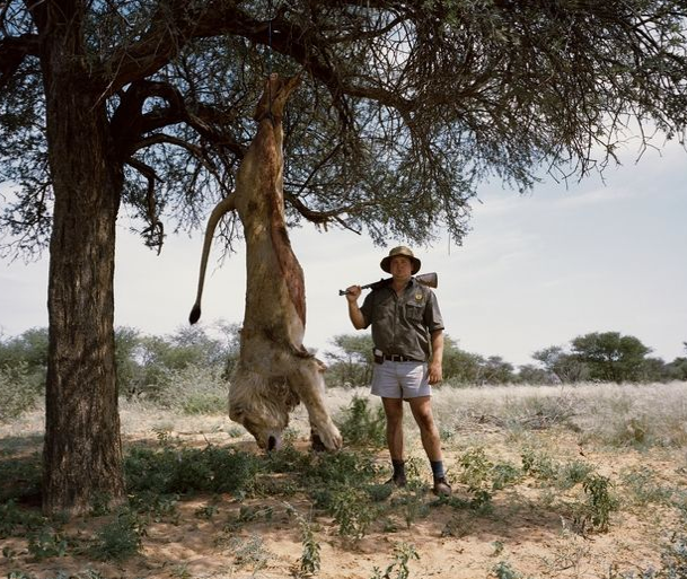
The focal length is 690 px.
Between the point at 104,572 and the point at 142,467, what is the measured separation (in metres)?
2.96

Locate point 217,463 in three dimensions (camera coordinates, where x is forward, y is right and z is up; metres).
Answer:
(6.95, -1.28, -1.75)

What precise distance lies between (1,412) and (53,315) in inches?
429

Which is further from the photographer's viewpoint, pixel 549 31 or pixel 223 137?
pixel 223 137

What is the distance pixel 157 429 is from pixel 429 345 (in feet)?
20.3

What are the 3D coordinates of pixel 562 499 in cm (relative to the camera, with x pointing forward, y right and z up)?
(672, 213, -205)

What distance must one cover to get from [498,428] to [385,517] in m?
5.48

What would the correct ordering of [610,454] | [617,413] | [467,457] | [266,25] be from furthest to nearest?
[617,413]
[610,454]
[467,457]
[266,25]

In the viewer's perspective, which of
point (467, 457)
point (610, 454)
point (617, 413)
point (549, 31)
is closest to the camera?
point (549, 31)

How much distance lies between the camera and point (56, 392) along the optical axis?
6.00 meters

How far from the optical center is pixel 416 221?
31.8 ft

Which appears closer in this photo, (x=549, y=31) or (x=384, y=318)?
(x=549, y=31)

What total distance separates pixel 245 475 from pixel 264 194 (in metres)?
2.94

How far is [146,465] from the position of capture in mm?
7672

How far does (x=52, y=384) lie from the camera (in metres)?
6.04

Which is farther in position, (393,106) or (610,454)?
(610,454)

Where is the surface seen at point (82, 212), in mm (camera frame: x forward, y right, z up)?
(6137, -2321, 683)

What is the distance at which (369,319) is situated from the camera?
22.0 feet

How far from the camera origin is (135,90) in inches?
276

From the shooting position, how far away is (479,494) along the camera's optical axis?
6.16m

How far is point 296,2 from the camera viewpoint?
6.17 meters

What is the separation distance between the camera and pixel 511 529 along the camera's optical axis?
576 cm

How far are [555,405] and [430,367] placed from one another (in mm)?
6548
